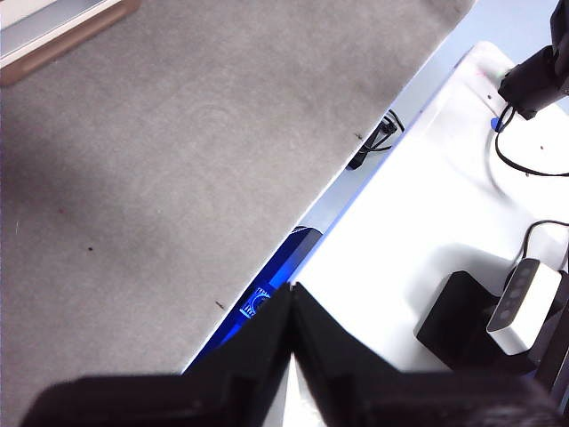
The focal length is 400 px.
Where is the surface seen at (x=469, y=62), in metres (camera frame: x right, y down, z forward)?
(0.221, -0.187, 0.502)

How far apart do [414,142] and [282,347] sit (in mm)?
387

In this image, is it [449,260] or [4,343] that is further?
[449,260]

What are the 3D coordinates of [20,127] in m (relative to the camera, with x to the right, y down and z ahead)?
(-0.209, -0.067, 0.313)

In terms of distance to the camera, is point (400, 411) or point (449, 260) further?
point (449, 260)

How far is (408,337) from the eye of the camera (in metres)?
0.387

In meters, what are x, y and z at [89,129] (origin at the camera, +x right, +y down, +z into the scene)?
(-0.164, -0.069, 0.330)

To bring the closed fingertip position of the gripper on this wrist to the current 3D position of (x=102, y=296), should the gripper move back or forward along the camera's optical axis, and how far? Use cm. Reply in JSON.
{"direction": "forward", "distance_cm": 18.1}

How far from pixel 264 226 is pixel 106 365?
0.162 metres

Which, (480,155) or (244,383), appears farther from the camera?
(480,155)

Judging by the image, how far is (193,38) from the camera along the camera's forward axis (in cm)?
38.0

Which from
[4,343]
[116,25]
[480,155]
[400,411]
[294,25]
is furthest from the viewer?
[480,155]

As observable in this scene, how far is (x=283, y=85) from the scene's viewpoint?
0.402m

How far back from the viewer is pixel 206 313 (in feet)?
1.070

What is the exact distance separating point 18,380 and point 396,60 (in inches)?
18.04

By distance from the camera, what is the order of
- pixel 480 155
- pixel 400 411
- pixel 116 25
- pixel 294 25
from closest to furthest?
1. pixel 400 411
2. pixel 116 25
3. pixel 294 25
4. pixel 480 155

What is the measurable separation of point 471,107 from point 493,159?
0.068m

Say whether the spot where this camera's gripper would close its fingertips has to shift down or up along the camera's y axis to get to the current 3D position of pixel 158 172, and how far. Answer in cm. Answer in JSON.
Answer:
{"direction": "up", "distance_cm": 6.5}

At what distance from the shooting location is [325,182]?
1.288 ft

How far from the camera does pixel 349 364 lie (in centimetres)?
8.1

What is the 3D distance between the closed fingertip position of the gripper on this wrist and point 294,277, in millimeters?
240

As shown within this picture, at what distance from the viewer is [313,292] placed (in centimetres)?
36.3

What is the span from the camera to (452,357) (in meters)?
0.385

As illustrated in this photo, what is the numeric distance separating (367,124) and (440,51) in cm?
17.7

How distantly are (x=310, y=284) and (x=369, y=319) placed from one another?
66 mm

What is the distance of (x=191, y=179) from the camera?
0.348m

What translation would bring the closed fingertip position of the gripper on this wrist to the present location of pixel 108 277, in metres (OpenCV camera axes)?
(-0.140, 0.019, 0.185)
